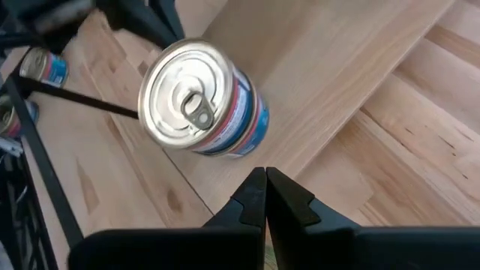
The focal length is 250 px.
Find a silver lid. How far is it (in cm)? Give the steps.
Pixel: (185, 90)
Endpoints: (151, 134), (221, 52)
Size in pixels = √((221 − 151)² + (134 − 52)²) = 108 px
Real size ≈ 8.2 cm
Distance from the camera = focal length × real size ÷ size in pixels = 250 × 8.2 ÷ 108 = 19.0 cm
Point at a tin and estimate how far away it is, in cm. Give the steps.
Pixel: (43, 67)
Endpoints: (23, 59), (67, 73)
Size in pixels = √((67 − 23)² + (73 − 59)²) = 46 px
Real size ≈ 8.6 cm
Distance from the camera = focal length × real size ÷ size in pixels = 250 × 8.6 ÷ 46 = 46.7 cm
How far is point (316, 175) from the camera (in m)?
0.255
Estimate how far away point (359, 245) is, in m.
0.036
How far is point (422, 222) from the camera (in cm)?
21.1
